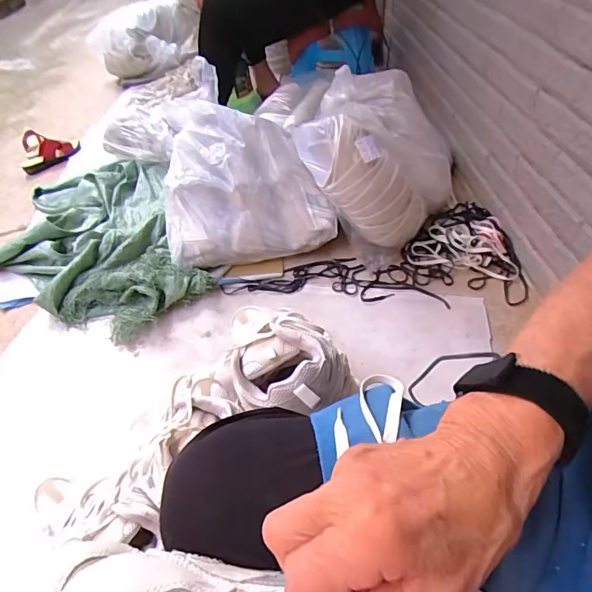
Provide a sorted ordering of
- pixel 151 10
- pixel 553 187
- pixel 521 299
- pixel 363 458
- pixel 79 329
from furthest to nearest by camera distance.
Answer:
pixel 151 10 > pixel 79 329 > pixel 521 299 > pixel 553 187 > pixel 363 458

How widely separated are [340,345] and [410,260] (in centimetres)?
30.3

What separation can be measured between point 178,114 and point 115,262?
717mm

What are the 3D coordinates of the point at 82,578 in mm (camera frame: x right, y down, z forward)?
(-118, 156, 237)

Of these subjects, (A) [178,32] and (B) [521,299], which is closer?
(B) [521,299]

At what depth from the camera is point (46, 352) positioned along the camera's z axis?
0.978m

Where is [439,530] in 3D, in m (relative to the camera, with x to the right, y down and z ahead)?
(0.058, 0.095, 0.175)

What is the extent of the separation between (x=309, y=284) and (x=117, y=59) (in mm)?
2100

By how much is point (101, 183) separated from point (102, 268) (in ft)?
1.503

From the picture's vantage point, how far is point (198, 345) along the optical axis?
3.060 ft

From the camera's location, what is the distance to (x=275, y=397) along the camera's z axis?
49.2 cm

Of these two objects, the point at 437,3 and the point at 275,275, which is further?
the point at 437,3

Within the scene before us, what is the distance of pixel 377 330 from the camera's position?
902mm

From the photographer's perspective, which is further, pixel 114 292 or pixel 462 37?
pixel 462 37

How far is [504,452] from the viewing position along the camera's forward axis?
19.7 centimetres

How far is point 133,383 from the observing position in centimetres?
88.0

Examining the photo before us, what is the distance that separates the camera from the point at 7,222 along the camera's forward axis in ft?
4.807

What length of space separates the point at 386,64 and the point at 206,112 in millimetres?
1175

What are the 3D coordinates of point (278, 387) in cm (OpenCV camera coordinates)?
(-2.0, 10.4, 48.8)

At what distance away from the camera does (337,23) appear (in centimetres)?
154.3

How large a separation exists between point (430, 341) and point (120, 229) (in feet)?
3.021

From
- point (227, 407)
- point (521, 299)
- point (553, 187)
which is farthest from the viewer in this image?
point (521, 299)

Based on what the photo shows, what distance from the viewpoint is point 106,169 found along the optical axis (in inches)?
57.64
